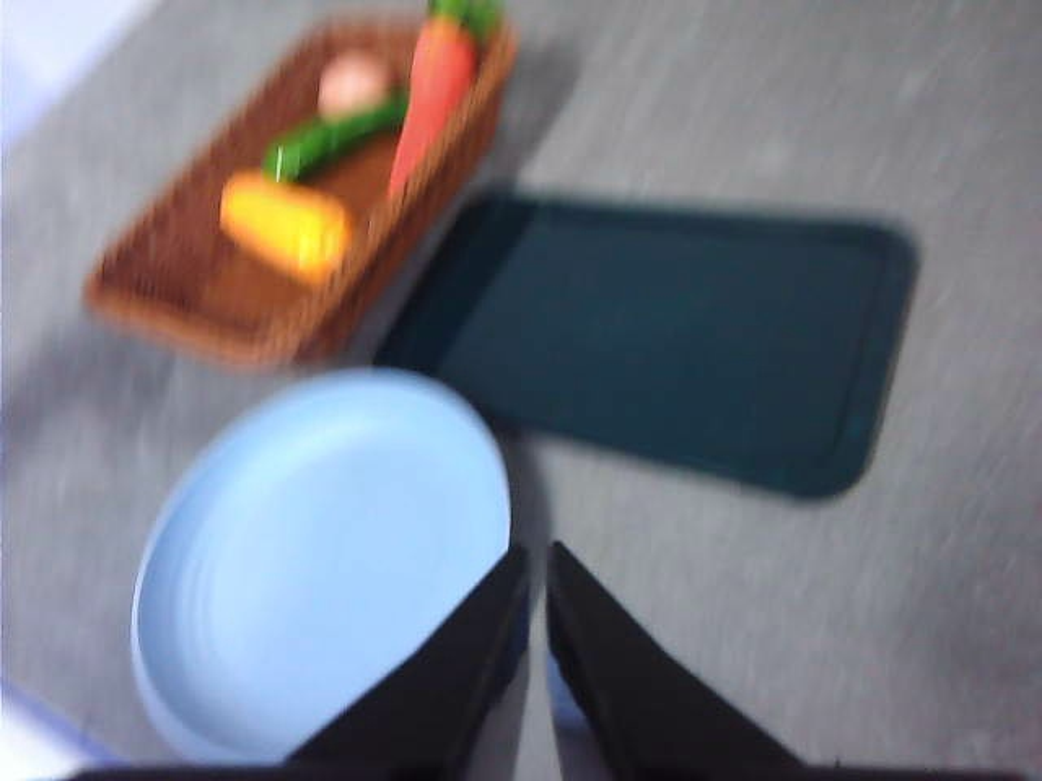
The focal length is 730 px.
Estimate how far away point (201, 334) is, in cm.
41.2
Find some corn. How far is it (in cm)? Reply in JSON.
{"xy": [285, 225], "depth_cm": 46.0}
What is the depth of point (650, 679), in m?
0.08
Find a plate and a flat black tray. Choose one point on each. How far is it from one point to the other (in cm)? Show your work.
Plate: pixel (326, 537), depth ≈ 38.7 cm
Flat black tray: pixel (666, 334), depth ≈ 38.0 cm
Gap in the image plane ≈ 20.8 cm
Depth gap = 38.7 − 38.0 = 0.7 cm
Straight-line distance = √(gap in the image plane² + depth gap²) = √(20.8² + 0.7²) = 20.8 cm
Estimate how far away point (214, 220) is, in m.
0.51
